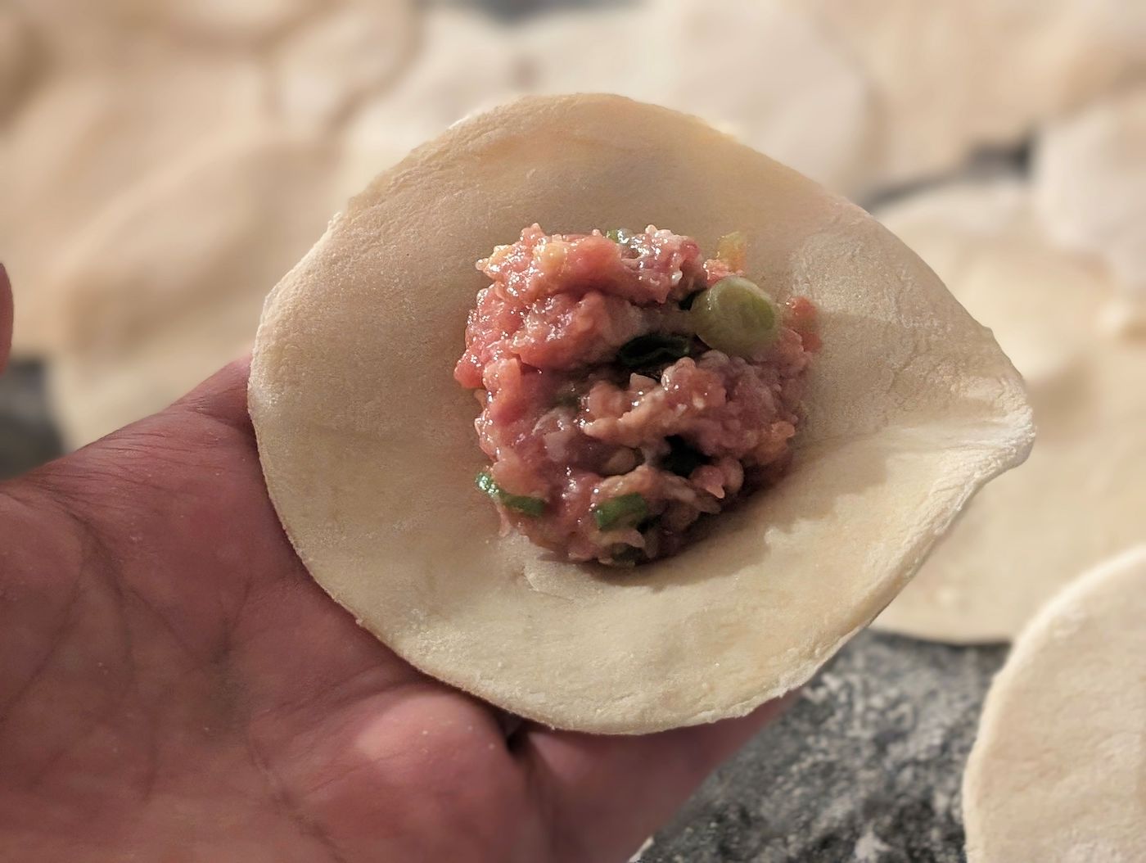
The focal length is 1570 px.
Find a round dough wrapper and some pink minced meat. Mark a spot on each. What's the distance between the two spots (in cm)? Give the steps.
Round dough wrapper: pixel (421, 445), depth ≈ 20.2 cm
Pink minced meat: pixel (613, 407), depth ≈ 19.0 cm
Offset in the image plane ≈ 2.5 cm
Depth offset = 20.2 - 19.0 = 1.2 cm
Distance = √(offset in the image plane² + depth offset²) = √(2.5² + 1.2²) = 2.8 cm
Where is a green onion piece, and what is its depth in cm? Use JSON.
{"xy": [736, 318], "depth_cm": 19.2}
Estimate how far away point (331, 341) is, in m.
0.20
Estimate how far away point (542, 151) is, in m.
0.21
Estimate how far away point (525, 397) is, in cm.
19.3
